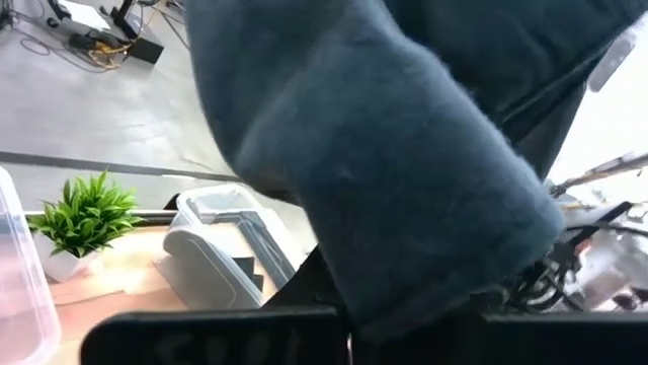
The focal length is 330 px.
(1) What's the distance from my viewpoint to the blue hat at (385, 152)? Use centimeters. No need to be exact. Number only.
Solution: 7
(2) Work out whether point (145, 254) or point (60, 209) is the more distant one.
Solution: point (145, 254)
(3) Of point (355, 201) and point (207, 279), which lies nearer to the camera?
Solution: point (355, 201)
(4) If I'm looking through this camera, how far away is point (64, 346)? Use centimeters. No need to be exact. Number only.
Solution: 41
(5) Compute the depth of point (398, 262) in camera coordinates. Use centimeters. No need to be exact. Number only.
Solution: 7
